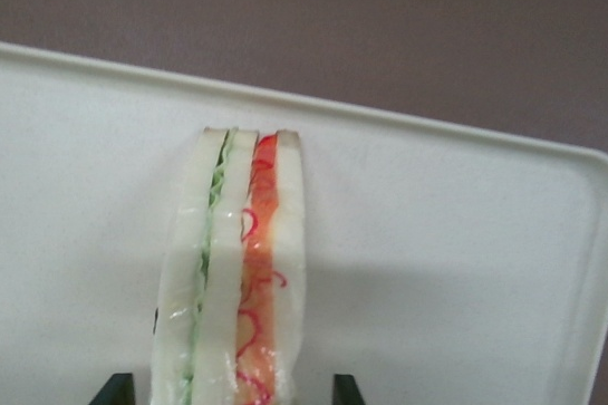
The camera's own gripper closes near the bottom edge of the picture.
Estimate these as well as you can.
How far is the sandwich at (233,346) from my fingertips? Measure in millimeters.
34 mm

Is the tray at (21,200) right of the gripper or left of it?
left

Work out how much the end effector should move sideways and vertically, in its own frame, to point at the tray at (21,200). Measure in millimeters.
left by 106 mm; up by 68 mm

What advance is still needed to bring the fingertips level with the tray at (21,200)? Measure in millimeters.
56 mm

